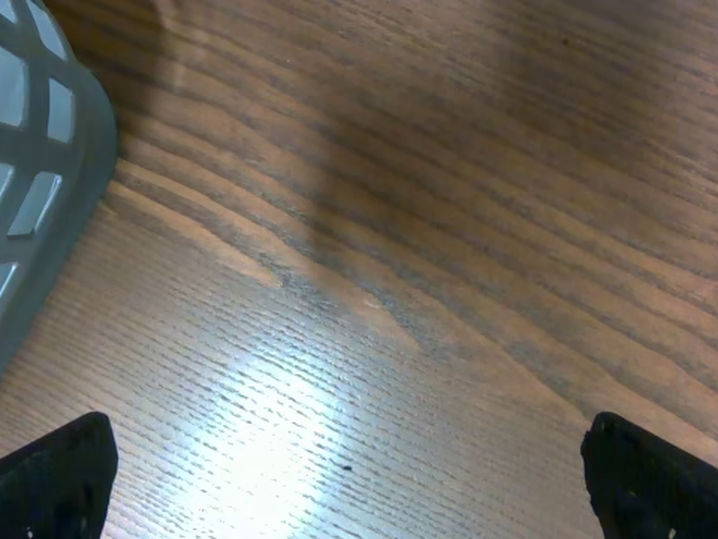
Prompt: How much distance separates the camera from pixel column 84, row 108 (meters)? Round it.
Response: 0.16 meters

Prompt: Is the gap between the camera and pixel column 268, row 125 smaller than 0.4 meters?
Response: yes

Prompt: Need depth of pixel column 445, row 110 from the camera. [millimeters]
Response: 190 millimeters

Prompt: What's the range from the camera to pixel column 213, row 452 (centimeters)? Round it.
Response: 20 centimeters

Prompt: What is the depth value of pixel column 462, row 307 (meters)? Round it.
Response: 0.19 meters

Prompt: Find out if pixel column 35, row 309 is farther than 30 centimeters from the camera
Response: no

